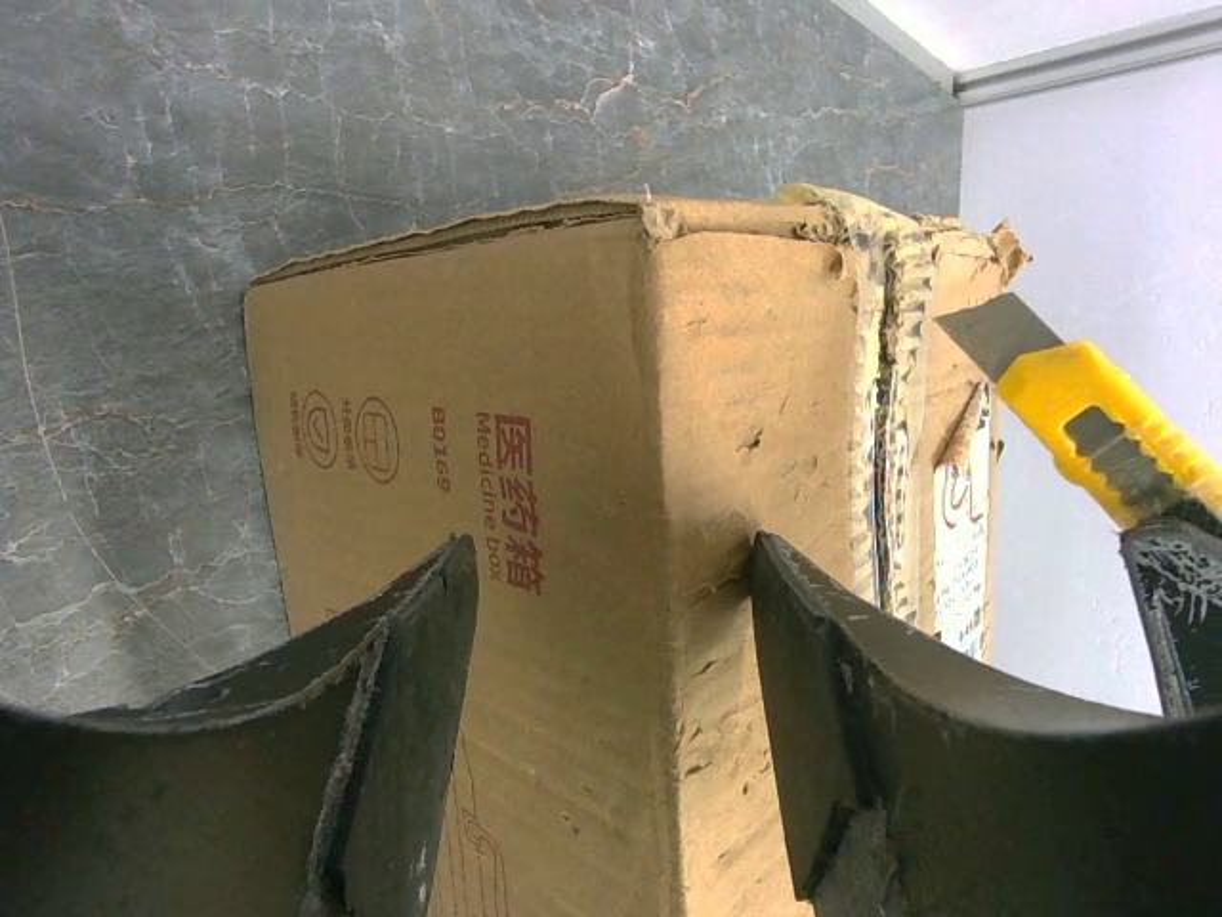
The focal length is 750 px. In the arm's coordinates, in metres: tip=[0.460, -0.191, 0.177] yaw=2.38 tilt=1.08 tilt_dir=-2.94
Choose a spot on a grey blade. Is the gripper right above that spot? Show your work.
Grey blade: pixel (995, 333)
Spot straight below the gripper: (611, 558)
Offset right in the picture ≈ 0.084 m
Offset up in the picture ≈ 0.047 m
Picture right, in the arm's axes = (cos(yaw), sin(yaw)) = (cos(2.38), sin(2.38)) = (-0.724, 0.690)
Picture up, in the arm's axes = (-sin(yaw), cos(yaw)) = (-0.690, -0.724)
Move = offset right · picture right + offset up · picture up = 0.084 · (-0.724, 0.690) + 0.047 · (-0.690, -0.724) = (-0.093, 0.024) m
Goal = tip + move = (0.460, -0.191) + (-0.093, 0.024) = (0.367, -0.167) m
Distance to move = √((-0.093)² + 0.024²) = 0.096 m
Lined up (within 0.02 m)? 0.096 ≥ 0.02, so no
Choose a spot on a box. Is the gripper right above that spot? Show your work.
Box: pixel (613, 386)
Spot straight below the gripper: (611, 558)
Offset right in the picture ≈ -0.014 m
Offset up in the picture ≈ 0.032 m
Picture right, in the arm's axes = (cos(yaw), sin(yaw)) = (cos(2.38), sin(2.38)) = (-0.724, 0.690)
Picture up, in the arm's axes = (-sin(yaw), cos(yaw)) = (-0.690, -0.724)
Move = offset right · picture right + offset up · picture up = -0.014 · (-0.724, 0.690) + 0.032 · (-0.690, -0.724) = (-0.012, -0.033) m
Goal = tip + move = (0.460, -0.191) + (-0.012, -0.033) = (0.448, -0.224) m
Distance to move = √((-0.012)² + (-0.033)²) = 0.035 m
Lined up (within 0.02 m)? 0.035 ≥ 0.02, so no
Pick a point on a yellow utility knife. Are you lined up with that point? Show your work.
Yellow utility knife: pixel (1114, 444)
Spot straight below the gripper: (611, 558)
Offset right in the picture ≈ 0.086 m
Offset up in the picture ≈ 0.021 m
Picture right, in the arm's axes = (cos(yaw), sin(yaw)) = (cos(2.38), sin(2.38)) = (-0.724, 0.690)
Picture up, in the arm's axes = (-sin(yaw), cos(yaw)) = (-0.690, -0.724)
Move = offset right · picture right + offset up · picture up = 0.086 · (-0.724, 0.690) + 0.021 · (-0.690, -0.724) = (-0.077, 0.044) m
Goal = tip + move = (0.460, -0.191) + (-0.077, 0.044) = (0.383, -0.147) m
Distance to move = √((-0.077)² + 0.044²) = 0.089 m
Lined up (within 0.02 m)? 0.089 ≥ 0.02, so no
